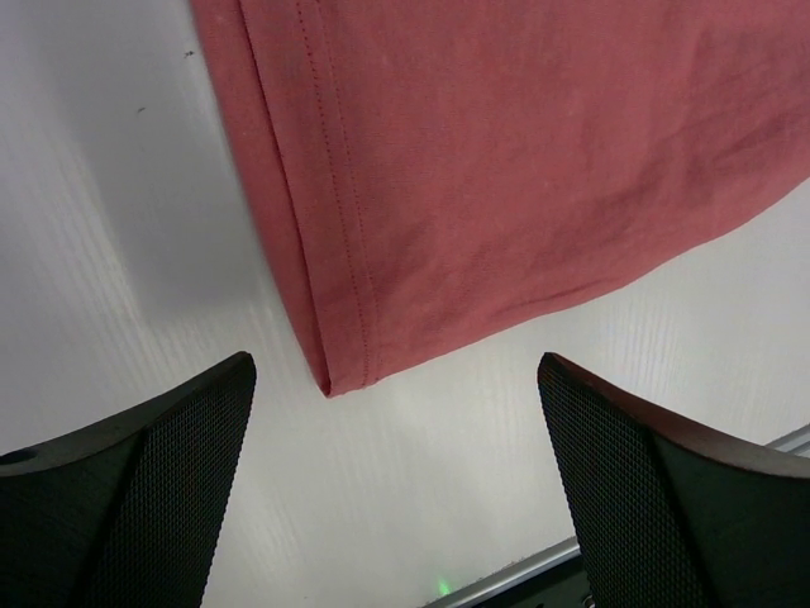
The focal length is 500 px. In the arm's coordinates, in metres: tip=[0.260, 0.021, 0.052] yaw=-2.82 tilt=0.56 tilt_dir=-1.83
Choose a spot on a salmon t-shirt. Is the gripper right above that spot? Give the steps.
Salmon t-shirt: pixel (465, 167)
Going straight down, the gripper lands at: (362, 317)
Offset right in the picture ≈ 0.039 m
Offset up in the picture ≈ 0.051 m
Picture right, in the arm's axes = (cos(yaw), sin(yaw)) = (cos(-2.82), sin(-2.82)) = (-0.949, -0.316)
Picture up, in the arm's axes = (-sin(yaw), cos(yaw)) = (0.316, -0.949)
Move = offset right × picture right + offset up × picture up = 0.039 × (-0.949, -0.316) + 0.051 × (0.316, -0.949) = (-0.021, -0.061) m
Target = tip + move = (0.260, 0.021) + (-0.021, -0.061) = (0.239, -0.040) m
Distance to move = √((-0.021)² + (-0.061)²) = 0.065 m
Lined up (within 0.02 m)? 0.065 ≥ 0.02, so no
